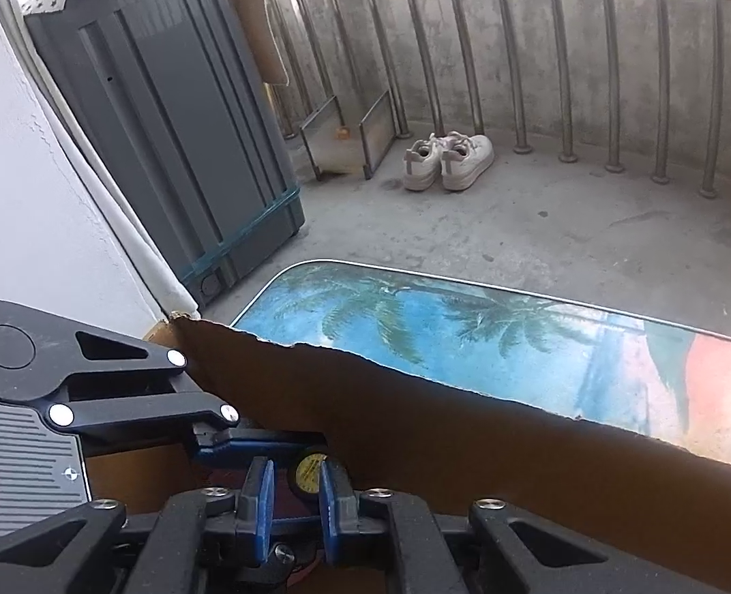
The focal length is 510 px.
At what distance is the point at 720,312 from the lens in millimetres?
875

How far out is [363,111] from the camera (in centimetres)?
175.6

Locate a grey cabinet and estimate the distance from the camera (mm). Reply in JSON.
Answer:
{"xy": [178, 122], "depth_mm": 941}

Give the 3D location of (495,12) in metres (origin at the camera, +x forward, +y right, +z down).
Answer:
(1.284, 0.399, -0.830)

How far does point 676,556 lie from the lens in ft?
0.42

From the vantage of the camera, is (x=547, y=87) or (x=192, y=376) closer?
(x=192, y=376)

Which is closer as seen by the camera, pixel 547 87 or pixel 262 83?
pixel 262 83

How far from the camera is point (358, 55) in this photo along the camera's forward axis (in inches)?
64.91

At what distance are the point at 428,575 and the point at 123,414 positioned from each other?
110mm

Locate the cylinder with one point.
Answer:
(305, 468)

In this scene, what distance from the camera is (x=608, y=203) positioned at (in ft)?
3.97

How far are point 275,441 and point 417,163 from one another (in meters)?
1.30

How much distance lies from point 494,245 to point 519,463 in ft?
3.51

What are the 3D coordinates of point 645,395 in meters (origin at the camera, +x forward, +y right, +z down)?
(0.260, 0.165, 0.052)

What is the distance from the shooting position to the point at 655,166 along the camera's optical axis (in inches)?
48.63

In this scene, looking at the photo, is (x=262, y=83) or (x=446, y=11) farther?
(x=446, y=11)

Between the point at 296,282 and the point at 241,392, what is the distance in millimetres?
204

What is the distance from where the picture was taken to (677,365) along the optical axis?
27.0 centimetres

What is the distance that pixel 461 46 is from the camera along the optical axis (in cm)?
142.0
